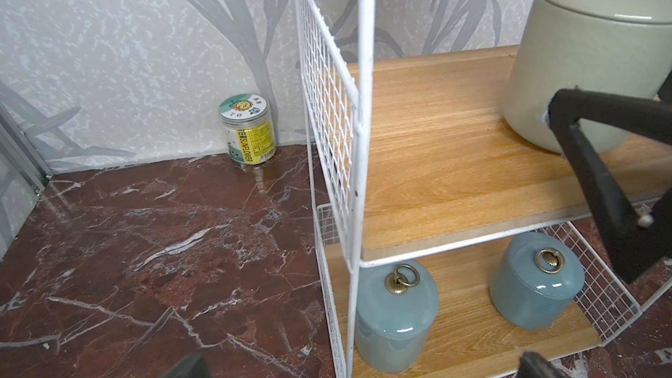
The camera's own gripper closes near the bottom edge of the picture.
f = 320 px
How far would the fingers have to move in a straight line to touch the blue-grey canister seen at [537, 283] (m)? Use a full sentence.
The separation between the fingertips and the blue-grey canister seen at [537, 283] measures 0.288 m.
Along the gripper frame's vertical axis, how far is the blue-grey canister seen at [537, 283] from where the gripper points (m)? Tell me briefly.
It's 0.136 m down.
